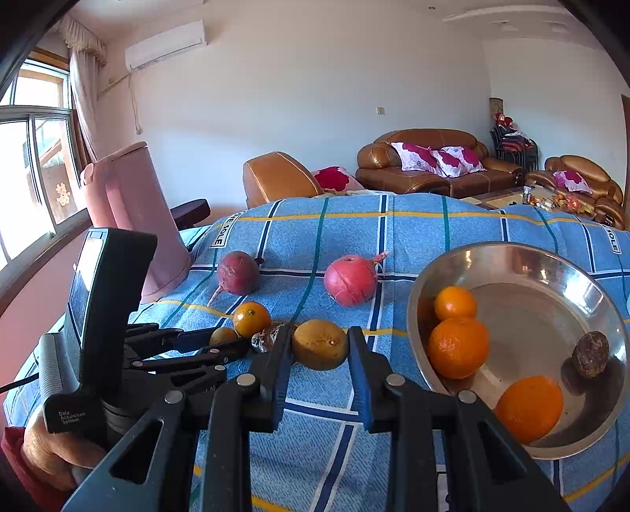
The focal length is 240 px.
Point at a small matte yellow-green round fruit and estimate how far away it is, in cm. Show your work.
Location: (320, 344)
Edges: (292, 345), (347, 345)
Size in pixels = 347 - 292 = 55 px
True size ~ 2.6 cm
Depth = focal length * true size / size in pixels = 240 * 2.6 / 55 = 11.3 cm
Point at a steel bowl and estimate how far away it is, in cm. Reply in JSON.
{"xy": [523, 303], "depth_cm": 18.2}
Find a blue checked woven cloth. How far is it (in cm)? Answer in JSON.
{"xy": [320, 462], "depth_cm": 11.4}
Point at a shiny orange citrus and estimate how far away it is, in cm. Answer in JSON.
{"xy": [458, 347], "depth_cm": 13.3}
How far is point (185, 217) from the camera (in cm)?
159.5
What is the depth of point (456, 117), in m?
2.52
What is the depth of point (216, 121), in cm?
181.3
